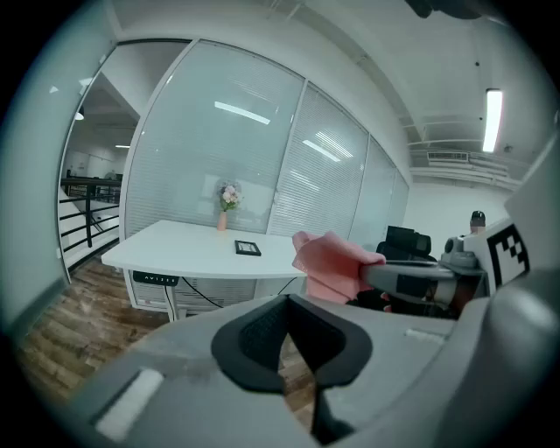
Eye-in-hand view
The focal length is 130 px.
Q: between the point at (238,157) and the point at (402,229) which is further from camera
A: the point at (402,229)
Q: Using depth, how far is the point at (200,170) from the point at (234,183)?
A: 24.4 cm
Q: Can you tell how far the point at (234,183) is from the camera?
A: 87.7 cm
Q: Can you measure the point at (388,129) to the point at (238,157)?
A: 251.4 cm
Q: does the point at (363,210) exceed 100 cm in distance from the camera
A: yes
